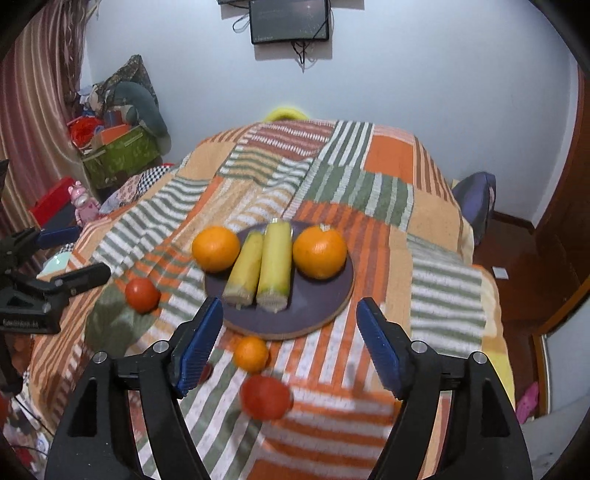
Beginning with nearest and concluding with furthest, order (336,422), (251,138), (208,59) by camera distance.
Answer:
1. (336,422)
2. (251,138)
3. (208,59)

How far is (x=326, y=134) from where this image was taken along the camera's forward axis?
525 mm

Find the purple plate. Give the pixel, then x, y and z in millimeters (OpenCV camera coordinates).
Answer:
(332, 299), at (49, 62, 251)

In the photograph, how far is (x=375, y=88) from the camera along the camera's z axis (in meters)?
0.922

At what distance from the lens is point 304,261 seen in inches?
10.40

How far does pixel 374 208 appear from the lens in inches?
14.83

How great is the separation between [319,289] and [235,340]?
0.378 ft

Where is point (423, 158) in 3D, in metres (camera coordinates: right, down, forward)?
(0.343, -0.219, 0.475)

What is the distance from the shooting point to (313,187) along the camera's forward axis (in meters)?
0.421

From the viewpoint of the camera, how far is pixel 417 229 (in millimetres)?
367

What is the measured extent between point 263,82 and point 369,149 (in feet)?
2.998

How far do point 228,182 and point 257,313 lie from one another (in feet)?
0.956

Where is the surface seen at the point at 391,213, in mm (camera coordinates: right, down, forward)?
(183, -56, 375)

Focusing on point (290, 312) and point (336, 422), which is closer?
point (336, 422)

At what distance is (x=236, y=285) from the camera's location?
249mm

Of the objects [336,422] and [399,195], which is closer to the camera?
[336,422]

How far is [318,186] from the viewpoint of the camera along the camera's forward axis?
0.421m

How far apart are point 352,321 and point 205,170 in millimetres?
435

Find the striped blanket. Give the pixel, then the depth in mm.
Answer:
(435, 288), 255 mm
